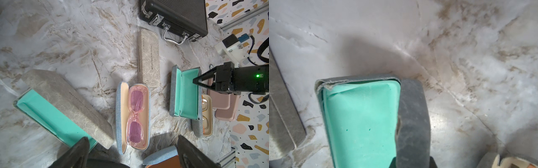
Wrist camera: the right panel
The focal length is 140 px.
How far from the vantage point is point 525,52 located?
0.378 feet

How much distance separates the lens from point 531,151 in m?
0.147

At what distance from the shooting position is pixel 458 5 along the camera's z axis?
111 millimetres

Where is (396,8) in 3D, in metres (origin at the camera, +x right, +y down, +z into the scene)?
(-0.006, -0.058, 0.118)

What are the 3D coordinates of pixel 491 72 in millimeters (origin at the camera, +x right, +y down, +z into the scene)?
(81, -10, 124)

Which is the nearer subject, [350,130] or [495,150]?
[350,130]

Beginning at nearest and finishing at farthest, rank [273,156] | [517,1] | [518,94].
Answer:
1. [517,1]
2. [518,94]
3. [273,156]

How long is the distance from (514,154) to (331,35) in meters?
0.222

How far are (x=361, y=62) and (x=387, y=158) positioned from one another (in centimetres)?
9.0

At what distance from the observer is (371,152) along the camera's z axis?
13.7cm

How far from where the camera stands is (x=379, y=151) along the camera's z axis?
0.450ft

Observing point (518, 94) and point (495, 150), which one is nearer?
point (518, 94)

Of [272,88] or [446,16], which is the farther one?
[272,88]

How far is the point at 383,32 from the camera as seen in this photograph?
0.413 ft

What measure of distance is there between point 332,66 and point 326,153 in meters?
0.109

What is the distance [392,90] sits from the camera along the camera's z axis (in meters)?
0.119

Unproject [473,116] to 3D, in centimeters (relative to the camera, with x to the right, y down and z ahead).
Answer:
(7.3, 3.2, 14.2)

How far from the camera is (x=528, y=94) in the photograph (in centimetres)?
12.6

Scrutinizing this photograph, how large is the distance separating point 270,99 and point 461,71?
0.179 m

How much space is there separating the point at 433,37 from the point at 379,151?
111 mm

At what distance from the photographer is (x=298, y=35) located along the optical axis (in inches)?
5.39

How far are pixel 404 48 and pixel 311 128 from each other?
141 millimetres

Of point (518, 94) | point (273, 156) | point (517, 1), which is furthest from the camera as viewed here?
point (273, 156)
